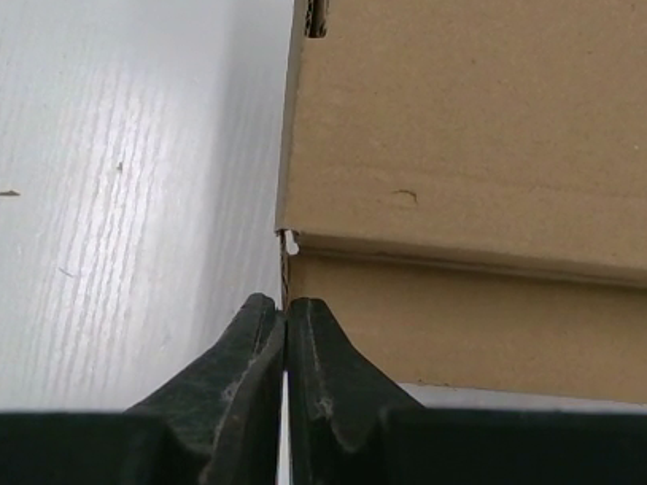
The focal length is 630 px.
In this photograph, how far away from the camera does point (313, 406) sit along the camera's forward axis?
81 millimetres

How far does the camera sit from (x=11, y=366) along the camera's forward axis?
0.24 metres

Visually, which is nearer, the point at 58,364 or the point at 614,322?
the point at 614,322

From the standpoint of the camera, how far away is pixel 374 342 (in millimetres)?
151

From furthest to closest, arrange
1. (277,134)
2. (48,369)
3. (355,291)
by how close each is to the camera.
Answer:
1. (277,134)
2. (48,369)
3. (355,291)

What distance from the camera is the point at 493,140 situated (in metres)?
0.13

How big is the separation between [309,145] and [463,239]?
0.117 ft

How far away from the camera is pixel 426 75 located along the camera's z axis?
0.13 metres

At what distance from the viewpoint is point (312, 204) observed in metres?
0.12

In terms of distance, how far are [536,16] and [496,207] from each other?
0.04 m

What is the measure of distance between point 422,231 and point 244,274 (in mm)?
140

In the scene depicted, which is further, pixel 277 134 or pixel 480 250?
pixel 277 134

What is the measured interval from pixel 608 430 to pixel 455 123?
0.10 m

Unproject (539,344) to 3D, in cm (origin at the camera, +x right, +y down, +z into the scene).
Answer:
(5.4, 2.6, 15.9)

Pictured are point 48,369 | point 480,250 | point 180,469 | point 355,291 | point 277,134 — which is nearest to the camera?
point 180,469

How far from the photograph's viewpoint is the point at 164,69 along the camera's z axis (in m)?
0.27

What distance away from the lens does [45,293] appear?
0.795ft

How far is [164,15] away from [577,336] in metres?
0.21

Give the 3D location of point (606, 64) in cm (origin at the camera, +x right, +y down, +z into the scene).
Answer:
(6.0, -3.8, 13.4)

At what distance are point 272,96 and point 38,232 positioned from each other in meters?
0.11

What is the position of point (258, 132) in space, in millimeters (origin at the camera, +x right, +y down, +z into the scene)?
(-28, -47, 265)

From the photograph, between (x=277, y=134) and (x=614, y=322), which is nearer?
(x=614, y=322)

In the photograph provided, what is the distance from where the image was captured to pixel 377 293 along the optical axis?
152mm
